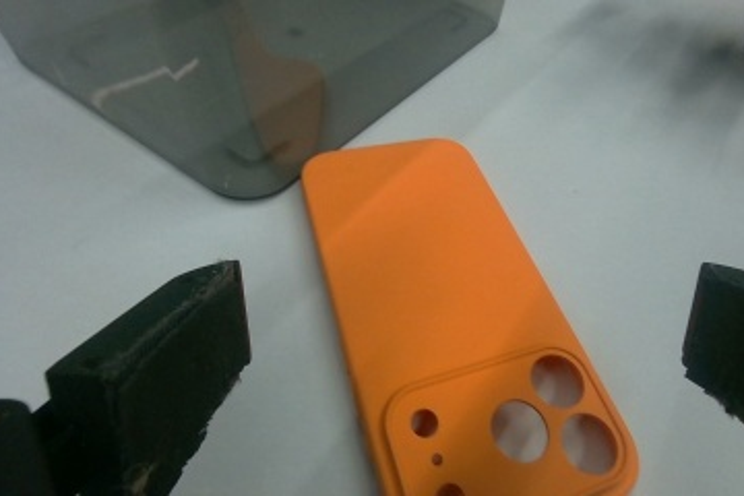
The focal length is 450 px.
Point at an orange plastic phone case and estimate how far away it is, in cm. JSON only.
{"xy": [470, 366], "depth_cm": 14.0}
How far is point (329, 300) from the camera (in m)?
0.163
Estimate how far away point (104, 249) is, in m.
0.162
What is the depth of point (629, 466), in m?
0.129
